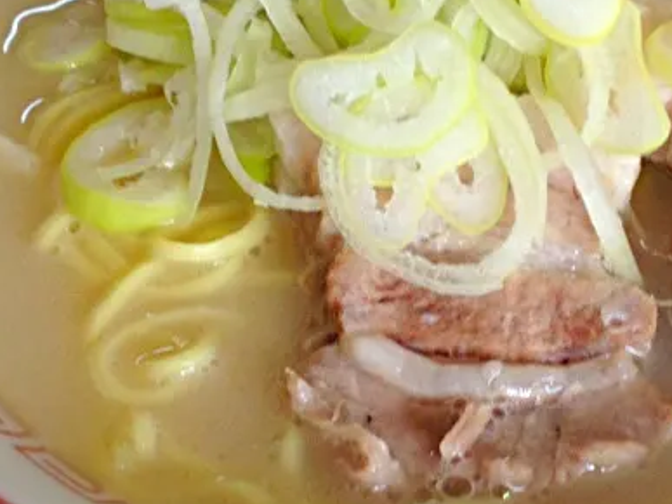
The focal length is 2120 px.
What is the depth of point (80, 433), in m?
0.311
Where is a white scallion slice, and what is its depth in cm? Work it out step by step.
Pixel: (592, 193)
Edge pixels: (549, 99), (638, 285)
Span in pixels = √((638 - 549)² + (285 - 99)²) = 206 px
Real span ≈ 3.2 cm
Depth = focal length · real span / span in pixels = 2120 · 3.2 / 206 = 32.9 cm
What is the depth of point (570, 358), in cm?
32.3
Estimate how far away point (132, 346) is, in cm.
32.8
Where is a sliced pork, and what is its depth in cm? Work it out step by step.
Pixel: (487, 371)
Edge pixels: (289, 391), (650, 346)
Span in pixels = √((650 - 289)² + (391 - 346)²) = 364 px
Real span ≈ 5.5 cm
Depth = focal length · real span / span in pixels = 2120 · 5.5 / 364 = 32.0 cm
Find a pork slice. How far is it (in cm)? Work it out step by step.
Pixel: (476, 431)
Edge pixels: (296, 414), (671, 435)
Span in pixels = √((671 - 296)² + (435 - 414)²) = 376 px
Real span ≈ 5.6 cm
Depth = focal length · real span / span in pixels = 2120 · 5.6 / 376 = 31.6 cm
